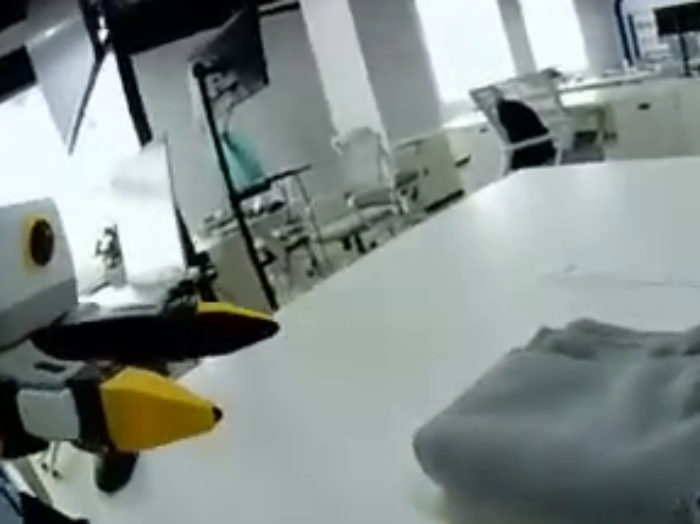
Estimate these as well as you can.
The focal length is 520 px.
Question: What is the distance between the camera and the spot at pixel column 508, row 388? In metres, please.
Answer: Roughly 0.34 metres.

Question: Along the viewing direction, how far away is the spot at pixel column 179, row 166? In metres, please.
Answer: Maybe 4.68 metres.

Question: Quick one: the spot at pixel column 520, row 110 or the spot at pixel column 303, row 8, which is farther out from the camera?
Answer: The spot at pixel column 303, row 8 is further.

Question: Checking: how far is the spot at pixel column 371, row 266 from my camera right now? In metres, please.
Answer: The spot at pixel column 371, row 266 sits about 0.93 metres away.

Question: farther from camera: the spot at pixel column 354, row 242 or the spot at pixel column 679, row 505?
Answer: That would be the spot at pixel column 354, row 242.

